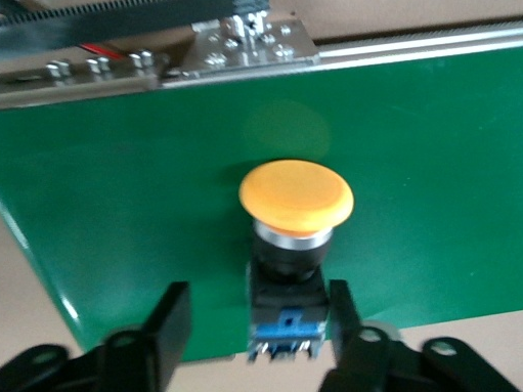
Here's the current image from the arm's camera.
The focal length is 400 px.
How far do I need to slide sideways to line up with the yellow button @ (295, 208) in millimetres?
right: 14 mm
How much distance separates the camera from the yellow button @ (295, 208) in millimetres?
135 mm
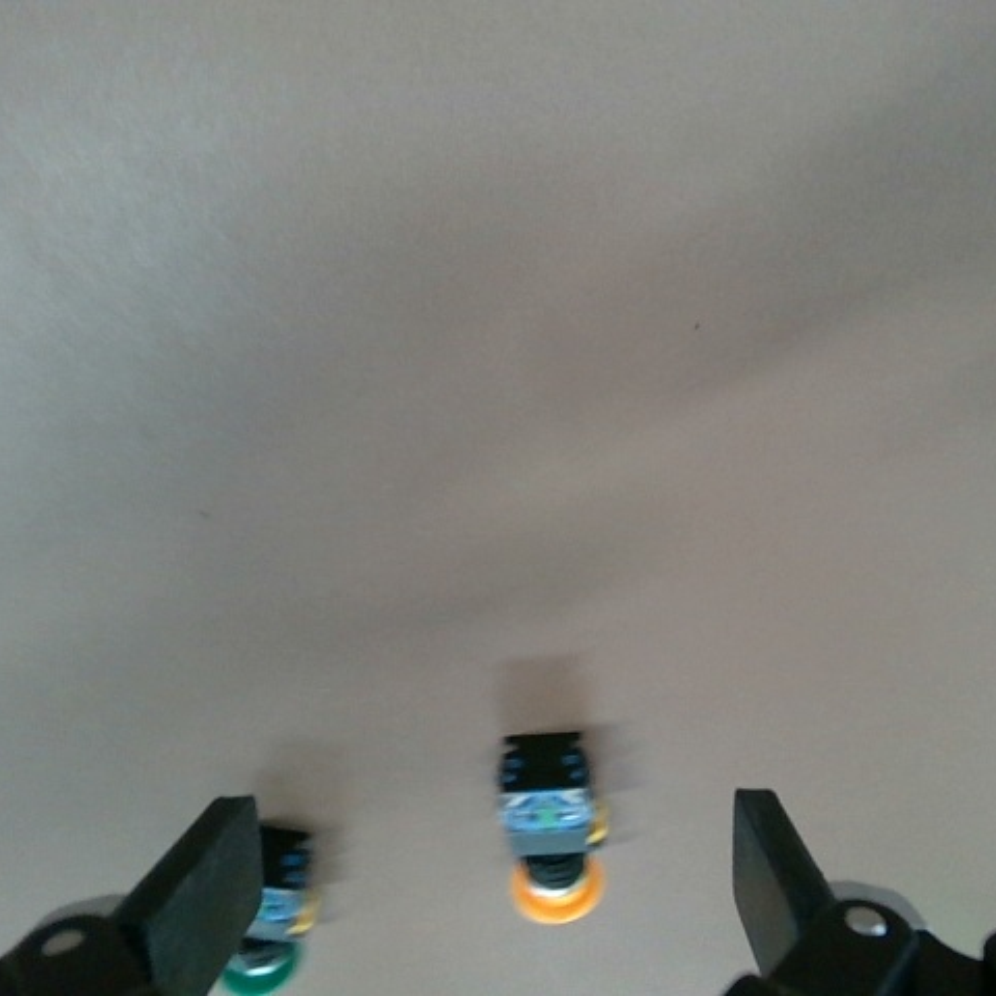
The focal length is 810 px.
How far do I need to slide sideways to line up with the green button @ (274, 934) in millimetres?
left: 112 mm
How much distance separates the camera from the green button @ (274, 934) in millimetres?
351 mm
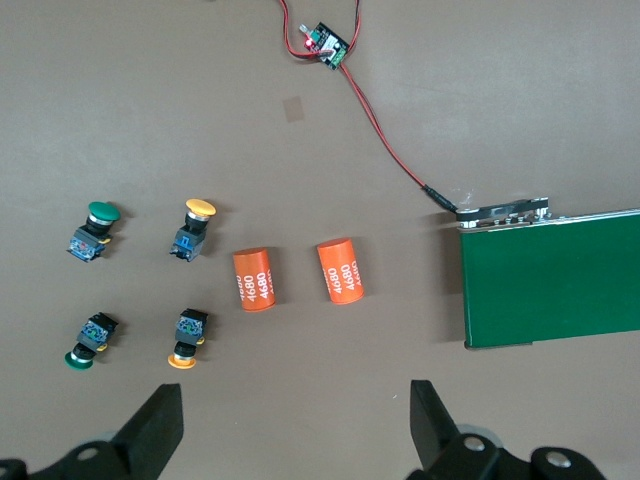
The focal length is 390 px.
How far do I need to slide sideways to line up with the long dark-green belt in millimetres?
right: 286 mm
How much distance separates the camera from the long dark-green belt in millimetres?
467 mm
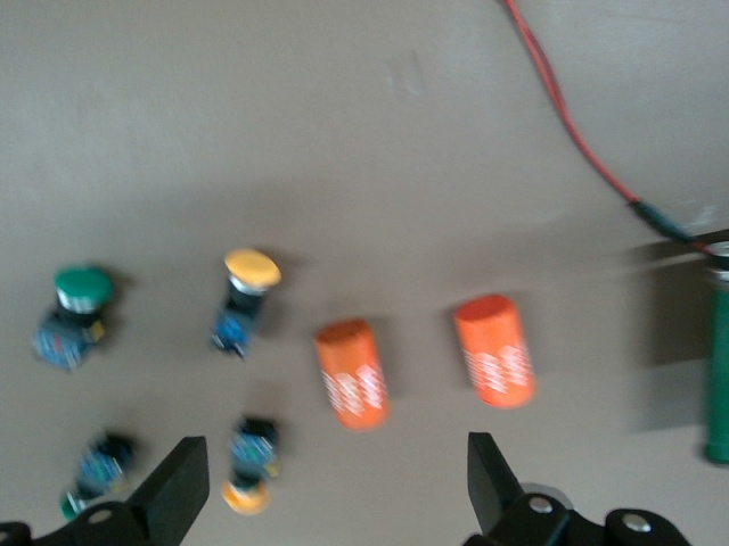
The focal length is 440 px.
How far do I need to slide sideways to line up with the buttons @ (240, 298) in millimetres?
left: 86 mm
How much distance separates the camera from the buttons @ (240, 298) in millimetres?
333 mm
